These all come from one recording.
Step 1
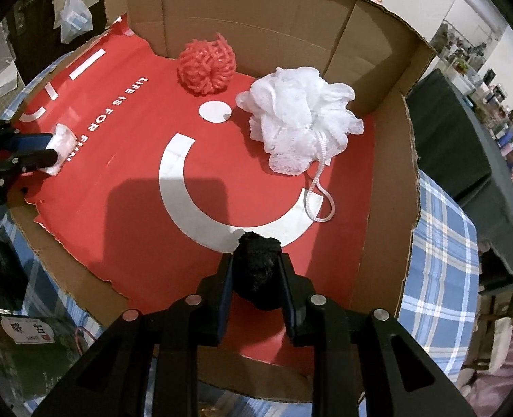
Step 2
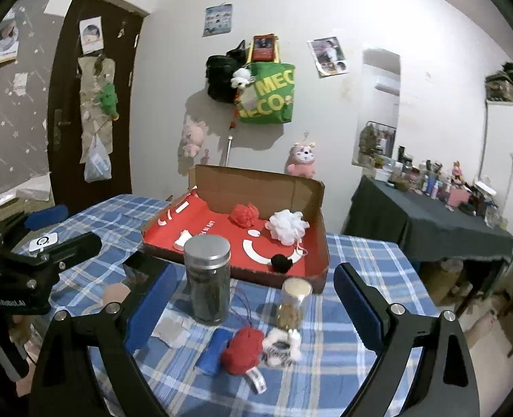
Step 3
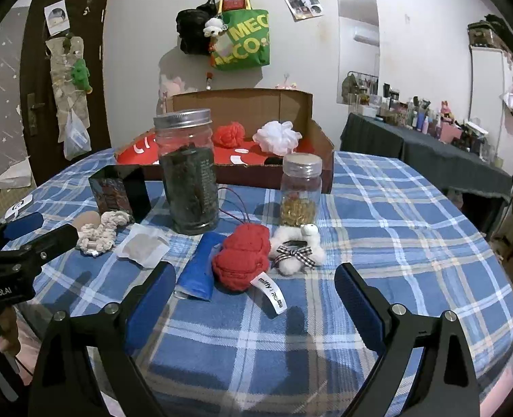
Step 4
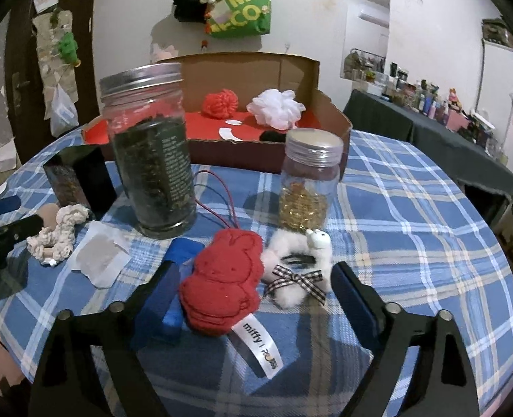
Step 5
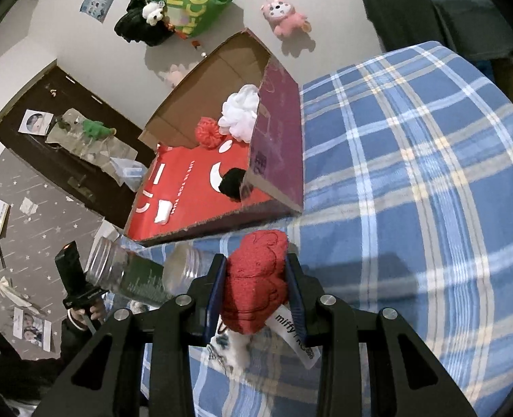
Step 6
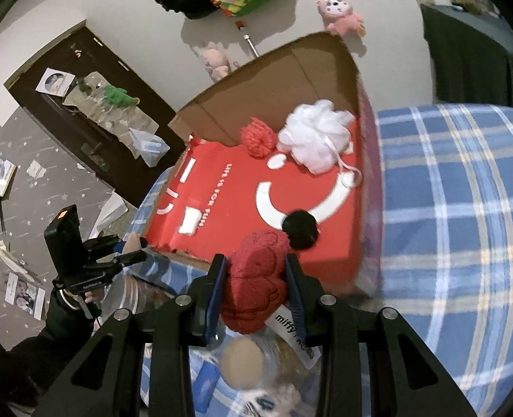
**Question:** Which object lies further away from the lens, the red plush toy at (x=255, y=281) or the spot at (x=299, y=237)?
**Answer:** spot at (x=299, y=237)

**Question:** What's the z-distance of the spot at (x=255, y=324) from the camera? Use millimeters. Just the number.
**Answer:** 93

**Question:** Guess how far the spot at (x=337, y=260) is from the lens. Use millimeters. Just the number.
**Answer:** 183

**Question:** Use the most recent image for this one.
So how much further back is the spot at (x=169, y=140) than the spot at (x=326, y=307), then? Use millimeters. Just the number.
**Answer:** 1446

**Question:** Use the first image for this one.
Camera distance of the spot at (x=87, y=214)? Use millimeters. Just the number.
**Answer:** 130

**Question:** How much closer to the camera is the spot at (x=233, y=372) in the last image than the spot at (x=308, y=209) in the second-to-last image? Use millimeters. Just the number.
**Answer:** 84

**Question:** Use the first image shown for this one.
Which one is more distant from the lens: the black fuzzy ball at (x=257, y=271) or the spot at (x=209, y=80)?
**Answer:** spot at (x=209, y=80)

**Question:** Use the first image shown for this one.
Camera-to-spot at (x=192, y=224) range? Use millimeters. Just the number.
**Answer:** 144

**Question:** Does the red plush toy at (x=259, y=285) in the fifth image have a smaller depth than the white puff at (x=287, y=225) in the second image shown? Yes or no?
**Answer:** Yes

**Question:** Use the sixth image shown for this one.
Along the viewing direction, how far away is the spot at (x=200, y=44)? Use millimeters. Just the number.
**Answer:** 964

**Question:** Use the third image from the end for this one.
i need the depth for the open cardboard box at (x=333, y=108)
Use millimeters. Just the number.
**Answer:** 248

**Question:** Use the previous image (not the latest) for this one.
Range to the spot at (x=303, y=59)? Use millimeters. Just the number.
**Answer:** 946

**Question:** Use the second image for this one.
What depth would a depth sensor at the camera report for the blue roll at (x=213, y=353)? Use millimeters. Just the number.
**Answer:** 214

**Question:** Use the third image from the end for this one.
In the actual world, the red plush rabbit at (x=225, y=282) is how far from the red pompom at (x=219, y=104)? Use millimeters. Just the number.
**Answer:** 357

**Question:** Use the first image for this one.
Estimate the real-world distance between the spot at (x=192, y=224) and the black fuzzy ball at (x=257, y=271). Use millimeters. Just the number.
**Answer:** 62

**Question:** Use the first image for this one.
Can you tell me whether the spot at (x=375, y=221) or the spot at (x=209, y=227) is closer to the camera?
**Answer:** spot at (x=375, y=221)

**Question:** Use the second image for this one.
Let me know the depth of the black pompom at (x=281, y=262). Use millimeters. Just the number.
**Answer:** 385

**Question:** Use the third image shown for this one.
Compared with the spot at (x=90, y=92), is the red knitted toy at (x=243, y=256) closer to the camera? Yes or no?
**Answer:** Yes

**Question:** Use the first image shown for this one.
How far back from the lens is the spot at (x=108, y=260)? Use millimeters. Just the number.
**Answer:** 122

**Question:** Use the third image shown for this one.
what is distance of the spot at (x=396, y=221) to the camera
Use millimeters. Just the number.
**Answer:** 238

